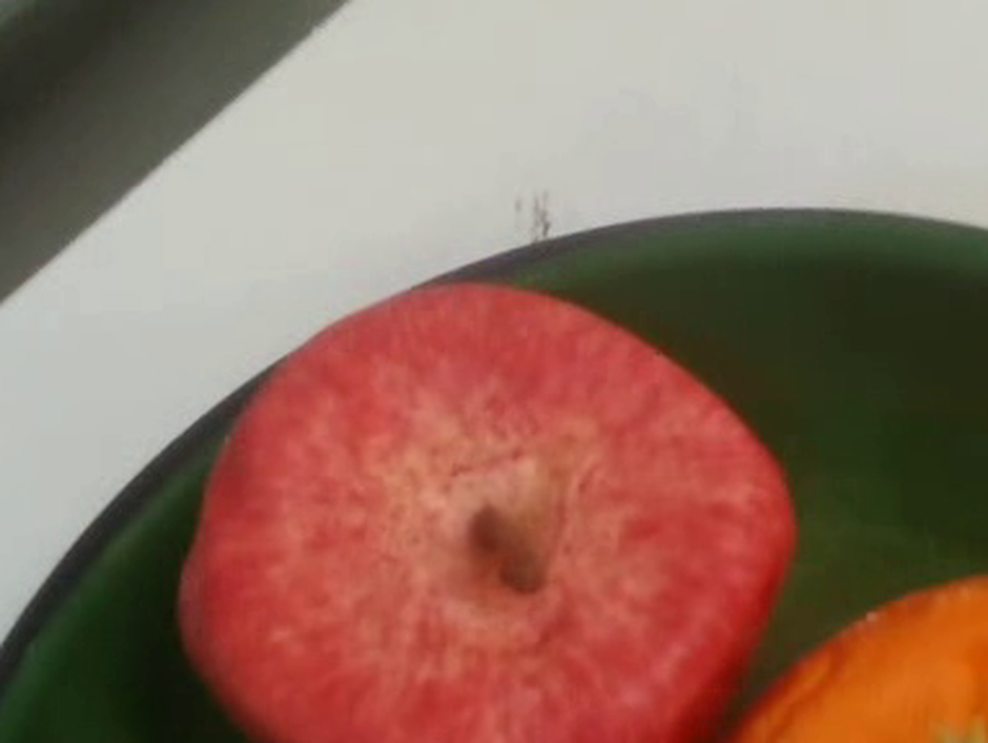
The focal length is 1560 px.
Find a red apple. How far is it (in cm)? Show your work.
Location: (479, 578)
Edge pixels: (245, 415), (707, 723)
Apparent span = √((707 - 245)² + (723 - 415)²) = 555 px
True span ≈ 6.6 cm
Distance = focal length × true span / apparent span = 1560 × 6.6 / 555 = 18.6 cm
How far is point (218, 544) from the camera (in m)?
0.178
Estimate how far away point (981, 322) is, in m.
0.236
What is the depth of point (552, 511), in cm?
18.2
